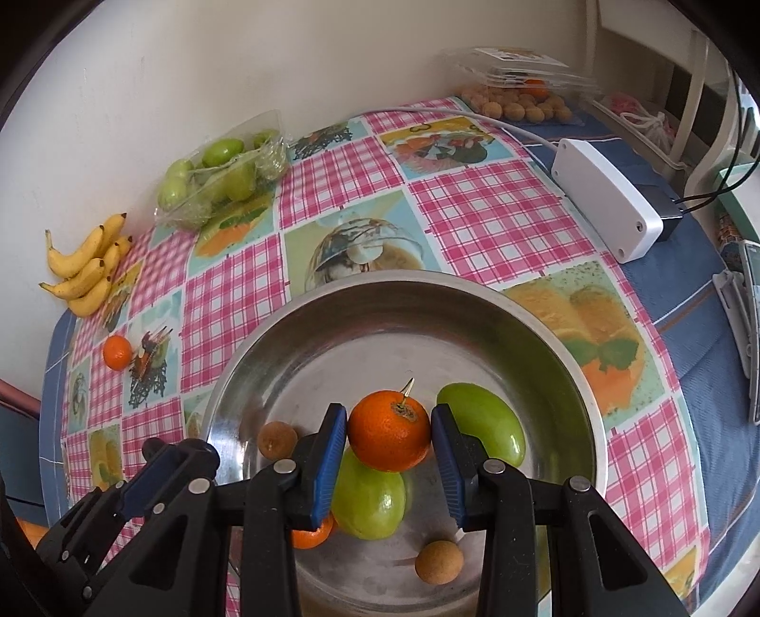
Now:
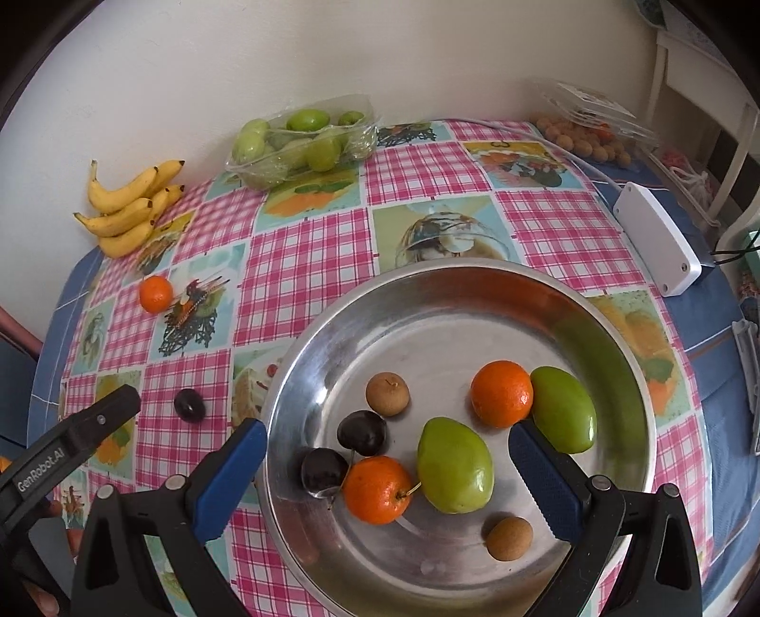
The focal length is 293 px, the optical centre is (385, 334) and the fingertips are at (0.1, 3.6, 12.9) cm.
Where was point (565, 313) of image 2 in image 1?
[479, 313]
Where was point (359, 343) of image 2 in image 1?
[273, 380]
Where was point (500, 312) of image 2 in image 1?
[409, 323]
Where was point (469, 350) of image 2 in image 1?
[380, 369]
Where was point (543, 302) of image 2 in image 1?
[451, 305]
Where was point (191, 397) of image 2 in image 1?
[155, 444]
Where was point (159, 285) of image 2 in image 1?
[118, 344]
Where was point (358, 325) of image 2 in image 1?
[267, 363]
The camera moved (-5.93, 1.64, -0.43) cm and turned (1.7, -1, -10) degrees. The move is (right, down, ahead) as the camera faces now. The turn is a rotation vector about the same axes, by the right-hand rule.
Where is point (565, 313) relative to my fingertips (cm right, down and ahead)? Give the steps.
Match in image 1: (479, 313)
Lens distortion: too large to triangulate
Depth by eye ≈ 16.1 cm
Right of the camera ≈ 11.5 cm
Down from the camera ≈ -1.4 cm
From the fingertips = (right, down, depth) - fingertips = (11.5, -1.4, 16.1) - (0.1, 3.6, 12.9) = (11.4, -5.0, 3.2) cm
Would closing now pinch that exact spot? no
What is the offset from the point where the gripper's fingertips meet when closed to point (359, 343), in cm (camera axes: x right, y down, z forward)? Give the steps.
Match in image 1: (273, 380)
Lens distortion: too large to triangulate
Depth by eye ≈ 18.9 cm
Right of the camera = (x - centre x) · depth / focal length = (359 - 385) · 18.9 / 293 = -1.7 cm
Down from the camera = (y - centre y) · depth / focal length = (343 - 334) · 18.9 / 293 = 0.6 cm
From the fingertips = (right, down, depth) - fingertips = (-1.7, 0.6, 18.9) - (0.1, 3.6, 12.9) = (-1.8, -3.0, 6.0) cm
Would closing now pinch that exact spot? no
